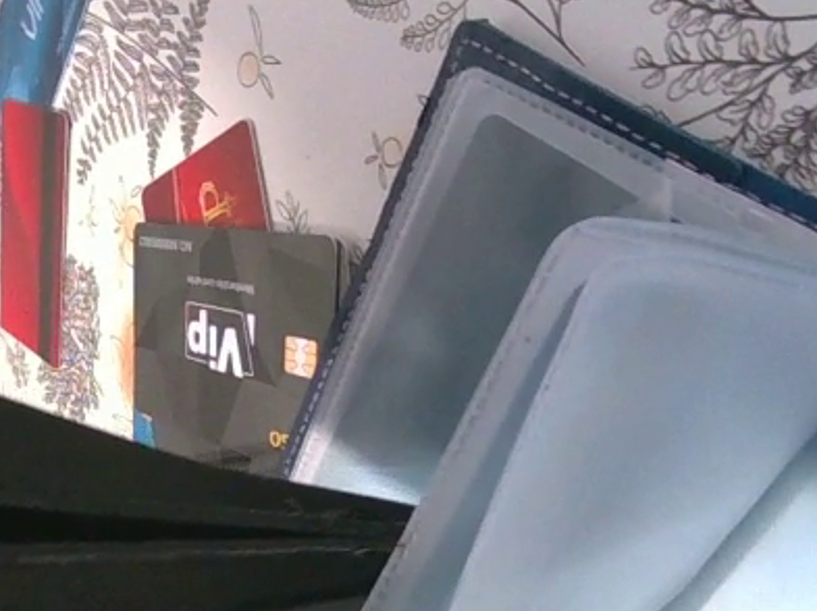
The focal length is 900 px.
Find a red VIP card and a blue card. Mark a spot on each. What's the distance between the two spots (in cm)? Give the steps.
Red VIP card: at (34, 127), depth: about 30.0 cm
Blue card: at (40, 15), depth: about 28.7 cm
Difference in the image plane: about 3.3 cm
Depth difference = 30.0 - 28.7 = 1.3 cm
Distance = sqrt(difference in the image plane^2 + depth difference^2) = sqrt(3.3^2 + 1.3^2) = 3.5 cm
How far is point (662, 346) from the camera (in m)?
0.085
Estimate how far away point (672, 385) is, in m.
0.090
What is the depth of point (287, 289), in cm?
20.0
